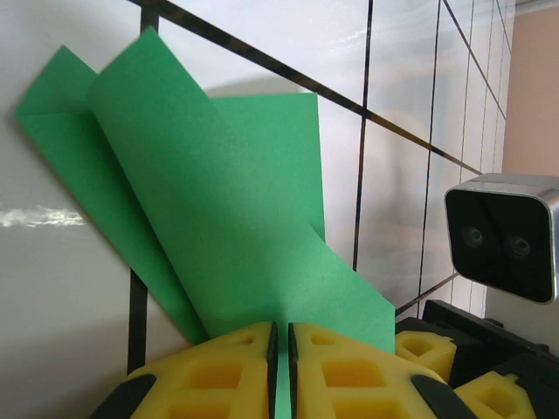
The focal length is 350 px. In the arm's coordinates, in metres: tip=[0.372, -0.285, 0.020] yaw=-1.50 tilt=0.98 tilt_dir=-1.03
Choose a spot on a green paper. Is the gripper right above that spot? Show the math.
Green paper: pixel (218, 192)
Spot straight below the gripper: (283, 337)
Error right in the picture ≈ -0.022 m
Error up in the picture ≈ 0.040 m
Picture right, in the arm's axes = (cos(yaw), sin(yaw)) = (cos(-1.50), sin(-1.50)) = (0.071, -0.997)
Picture up, in the arm's axes = (-sin(yaw), cos(yaw)) = (0.997, 0.071)
Move = error right · picture right + error up · picture up = -0.022 · (0.071, -0.997) + 0.040 · (0.997, 0.071) = (0.038, 0.025) m
Goal = tip + move = (0.372, -0.285) + (0.038, 0.025) = (0.410, -0.260) m
Length of the move = √(0.038² + 0.025²) = 0.045 m
Lined up (within 0.02 m)? 0.045 ≥ 0.02, so no
